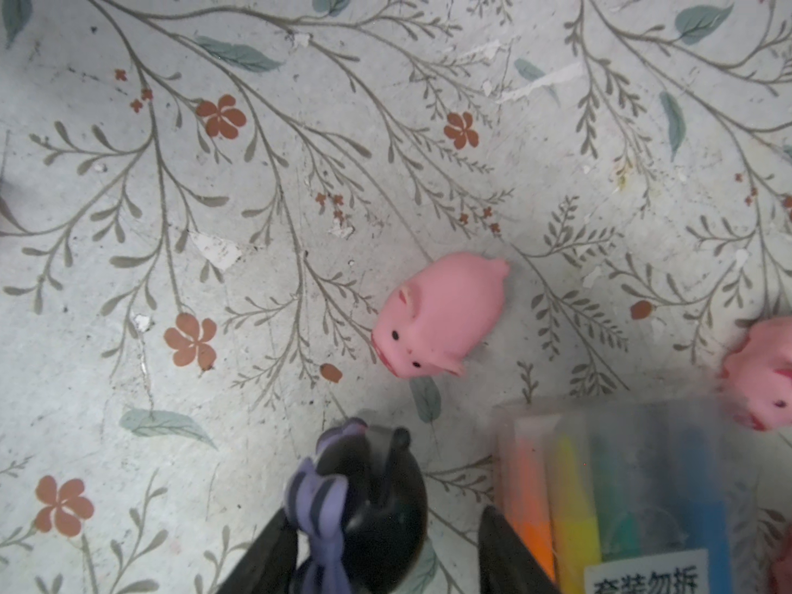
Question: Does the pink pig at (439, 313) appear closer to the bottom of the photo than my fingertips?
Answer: No.

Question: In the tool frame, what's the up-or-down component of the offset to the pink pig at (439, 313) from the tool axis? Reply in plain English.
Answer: From the hand camera's perspective, the pink pig at (439, 313) is offset from the gripper centerline by 3.7 centimeters up.

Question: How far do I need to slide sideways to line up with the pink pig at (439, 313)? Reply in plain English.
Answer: The sideways correction needed to align the end effector with the pink pig at (439, 313) is 1.7 centimeters right.

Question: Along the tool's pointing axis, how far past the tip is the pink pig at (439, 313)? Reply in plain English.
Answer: Along the tool axis, the pink pig at (439, 313) sits beyond the tool tip by 4.0 centimeters.

